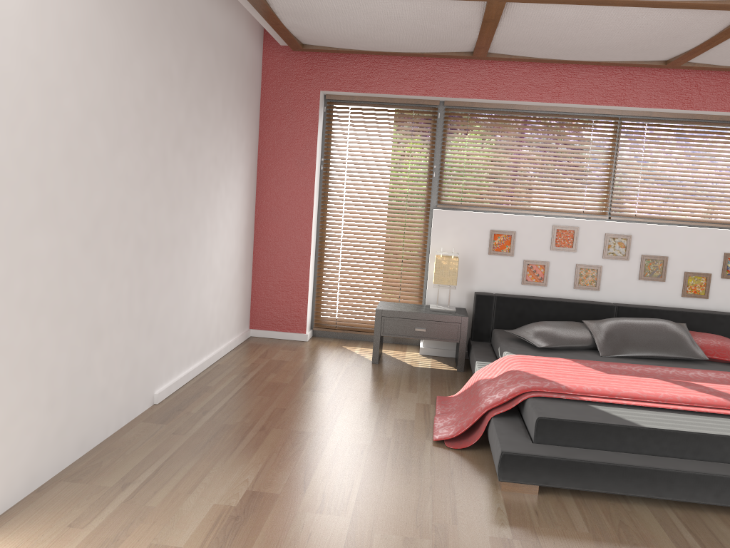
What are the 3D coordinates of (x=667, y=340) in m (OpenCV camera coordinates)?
(2.03, 0.45, 4.25)

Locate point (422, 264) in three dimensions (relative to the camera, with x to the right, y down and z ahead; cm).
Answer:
(49, -8, 543)

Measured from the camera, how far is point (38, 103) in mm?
2357

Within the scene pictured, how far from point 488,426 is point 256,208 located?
2.95m

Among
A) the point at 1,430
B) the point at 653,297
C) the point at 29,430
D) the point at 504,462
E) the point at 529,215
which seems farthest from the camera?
the point at 529,215

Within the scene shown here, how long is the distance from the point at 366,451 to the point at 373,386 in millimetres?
1115

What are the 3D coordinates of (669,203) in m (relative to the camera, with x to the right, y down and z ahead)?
(2.52, -0.59, 5.23)

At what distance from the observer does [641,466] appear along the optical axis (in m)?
2.72

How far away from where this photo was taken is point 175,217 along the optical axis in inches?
146

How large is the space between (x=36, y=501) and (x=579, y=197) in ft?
14.7

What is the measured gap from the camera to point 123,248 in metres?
3.10

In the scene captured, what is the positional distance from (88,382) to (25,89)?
130 centimetres

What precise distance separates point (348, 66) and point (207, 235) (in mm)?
1929

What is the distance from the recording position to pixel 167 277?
12.0ft

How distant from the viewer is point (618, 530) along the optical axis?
252cm

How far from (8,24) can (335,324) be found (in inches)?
149

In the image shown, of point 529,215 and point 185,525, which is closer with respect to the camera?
point 185,525

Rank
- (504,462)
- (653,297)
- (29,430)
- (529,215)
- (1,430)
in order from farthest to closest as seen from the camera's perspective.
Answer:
1. (529,215)
2. (653,297)
3. (504,462)
4. (29,430)
5. (1,430)

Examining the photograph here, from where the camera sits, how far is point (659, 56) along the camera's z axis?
4430 millimetres

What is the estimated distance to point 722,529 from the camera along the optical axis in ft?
8.50

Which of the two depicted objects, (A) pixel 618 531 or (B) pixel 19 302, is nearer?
(B) pixel 19 302

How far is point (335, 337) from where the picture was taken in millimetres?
5622

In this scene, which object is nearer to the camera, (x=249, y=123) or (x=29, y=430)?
(x=29, y=430)
